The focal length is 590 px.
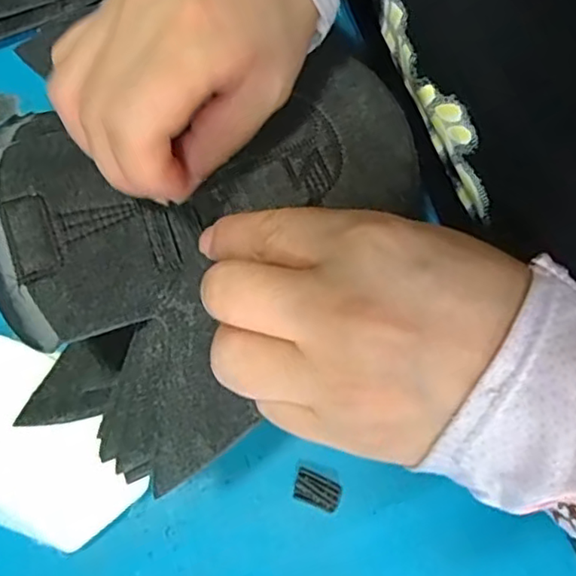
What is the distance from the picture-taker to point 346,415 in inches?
7.29

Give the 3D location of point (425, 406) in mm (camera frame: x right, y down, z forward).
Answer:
(38, 30, 181)

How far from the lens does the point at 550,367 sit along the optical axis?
0.581 ft

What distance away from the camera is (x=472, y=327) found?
17.7cm

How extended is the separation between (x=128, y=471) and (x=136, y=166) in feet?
0.345

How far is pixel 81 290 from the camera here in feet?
0.729

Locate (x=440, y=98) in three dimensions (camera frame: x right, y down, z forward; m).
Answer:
(0.060, -0.078, 0.230)

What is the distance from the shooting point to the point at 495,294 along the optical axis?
17.9 cm

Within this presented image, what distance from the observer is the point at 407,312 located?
0.570ft

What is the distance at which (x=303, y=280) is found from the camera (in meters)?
0.181

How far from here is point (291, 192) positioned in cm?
24.1

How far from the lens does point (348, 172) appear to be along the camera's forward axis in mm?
244

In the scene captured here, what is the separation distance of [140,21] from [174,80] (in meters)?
0.026

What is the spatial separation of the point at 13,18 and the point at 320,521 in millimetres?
303

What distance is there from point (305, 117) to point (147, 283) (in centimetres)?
9.5

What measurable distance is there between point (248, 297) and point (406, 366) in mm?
49

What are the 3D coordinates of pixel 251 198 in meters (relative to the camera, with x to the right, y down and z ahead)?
(-0.016, -0.039, 0.240)
